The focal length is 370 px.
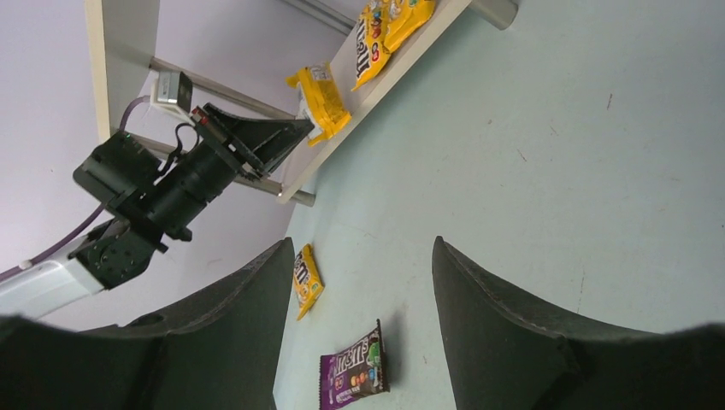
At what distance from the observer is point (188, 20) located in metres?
0.72

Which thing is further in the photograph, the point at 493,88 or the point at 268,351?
the point at 493,88

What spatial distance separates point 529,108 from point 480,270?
224mm

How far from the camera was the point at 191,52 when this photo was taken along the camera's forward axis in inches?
28.85

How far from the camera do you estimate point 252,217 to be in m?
0.84

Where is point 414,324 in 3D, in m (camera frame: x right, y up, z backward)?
(0.044, -0.108, -0.334)

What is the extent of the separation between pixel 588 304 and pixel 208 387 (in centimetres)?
20.8

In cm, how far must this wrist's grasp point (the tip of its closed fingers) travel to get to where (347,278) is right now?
33.8

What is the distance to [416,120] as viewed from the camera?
1.456ft

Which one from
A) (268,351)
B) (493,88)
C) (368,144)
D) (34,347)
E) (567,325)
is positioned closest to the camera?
(34,347)

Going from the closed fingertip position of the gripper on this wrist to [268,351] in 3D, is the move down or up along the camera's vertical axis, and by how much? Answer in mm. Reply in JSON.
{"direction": "down", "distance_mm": 26}

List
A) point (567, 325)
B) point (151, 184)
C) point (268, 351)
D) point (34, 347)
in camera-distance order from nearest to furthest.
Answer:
point (34, 347) → point (567, 325) → point (268, 351) → point (151, 184)

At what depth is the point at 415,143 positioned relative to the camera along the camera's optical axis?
0.43 meters

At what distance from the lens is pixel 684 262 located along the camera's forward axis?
0.17 m

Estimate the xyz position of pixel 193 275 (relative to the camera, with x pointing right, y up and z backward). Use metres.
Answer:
(-0.381, -0.156, -0.813)

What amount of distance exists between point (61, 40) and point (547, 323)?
2.877ft

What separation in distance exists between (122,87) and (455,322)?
57.2 centimetres

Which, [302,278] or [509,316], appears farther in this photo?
[302,278]

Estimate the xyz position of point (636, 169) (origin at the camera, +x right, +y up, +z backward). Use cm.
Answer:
(15.2, 2.0, -20.4)

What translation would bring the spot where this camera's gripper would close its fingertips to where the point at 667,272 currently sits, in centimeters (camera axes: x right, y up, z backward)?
(14.8, -1.6, -2.8)

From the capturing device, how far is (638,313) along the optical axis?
7.18 inches

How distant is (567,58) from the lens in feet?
0.89

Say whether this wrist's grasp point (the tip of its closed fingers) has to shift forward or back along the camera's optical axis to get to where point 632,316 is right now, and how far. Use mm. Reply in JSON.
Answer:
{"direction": "forward", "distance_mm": 35}

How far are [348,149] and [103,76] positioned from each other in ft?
1.13

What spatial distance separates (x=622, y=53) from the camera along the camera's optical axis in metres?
0.23

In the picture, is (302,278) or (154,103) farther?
(302,278)
